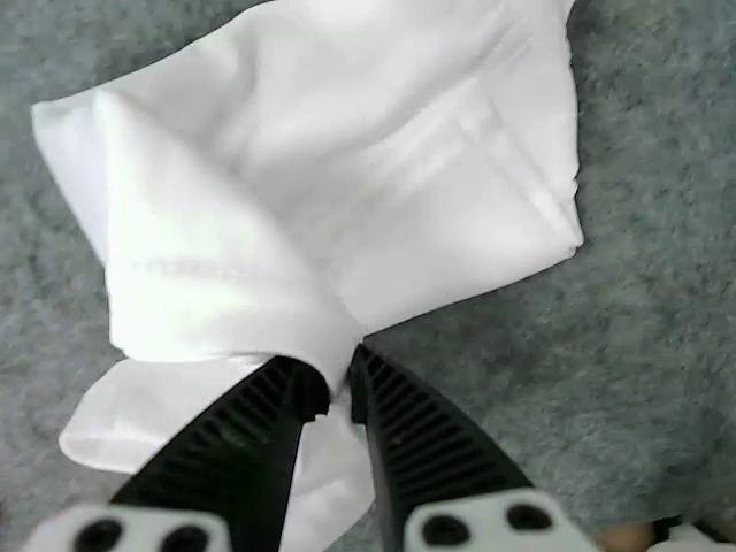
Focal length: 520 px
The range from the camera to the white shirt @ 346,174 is 0.220 m.
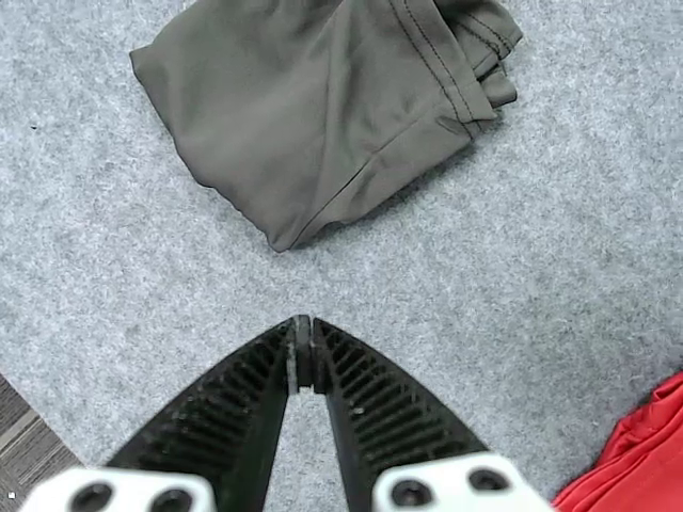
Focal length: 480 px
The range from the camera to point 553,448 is 0.276 m.
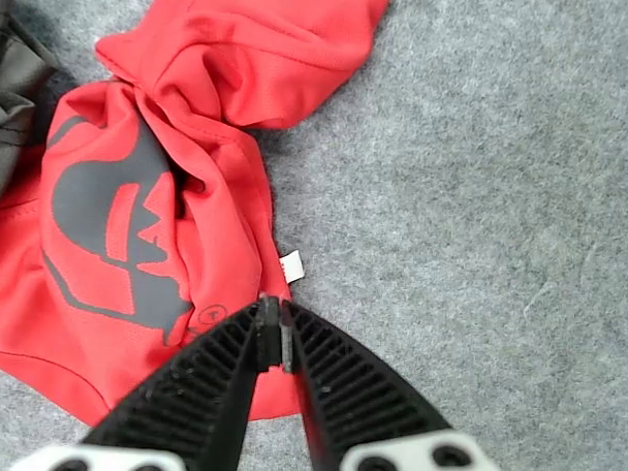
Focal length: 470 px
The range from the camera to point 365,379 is 0.096 m.
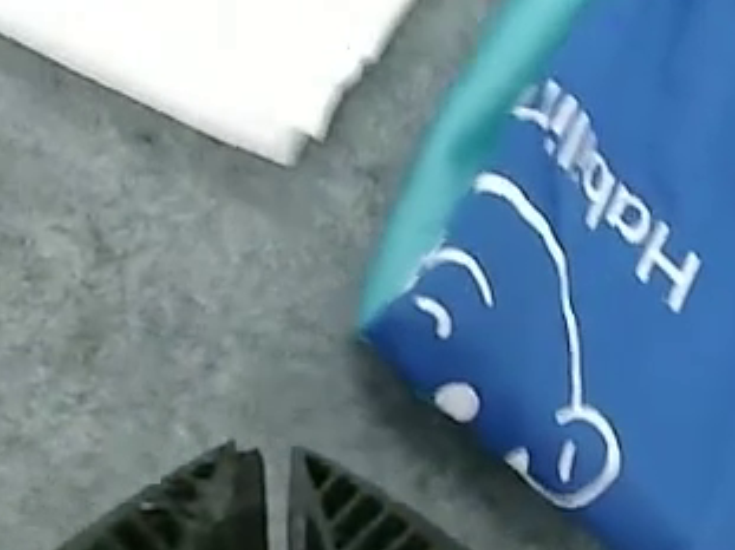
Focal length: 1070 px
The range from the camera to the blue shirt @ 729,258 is 0.306 m.
